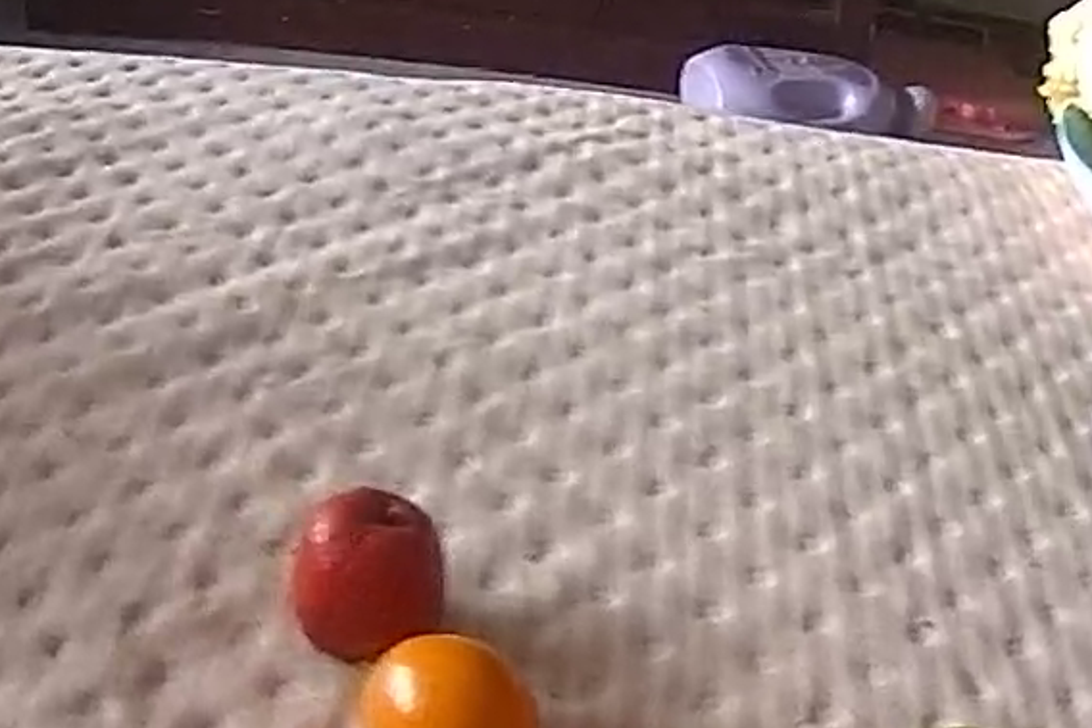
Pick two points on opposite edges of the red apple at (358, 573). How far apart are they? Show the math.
Physical size ≈ 3.5 cm
Edge pixels: (288, 606), (438, 537)
Size in the image = sqrt((438 - 288)^2 + (606 - 537)^2) = 165 px
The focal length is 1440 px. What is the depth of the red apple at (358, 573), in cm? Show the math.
Distance = focal length * physical size / size in the image = 1440 * 3.5 / 165 = 30.5 cm
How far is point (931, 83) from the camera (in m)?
1.877
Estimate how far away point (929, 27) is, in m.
2.015
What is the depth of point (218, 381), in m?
0.383
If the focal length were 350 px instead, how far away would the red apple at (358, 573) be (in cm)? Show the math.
Distance = focal length * physical size / size in the image = 350 * 3.5 / 165 = 7.4 cm
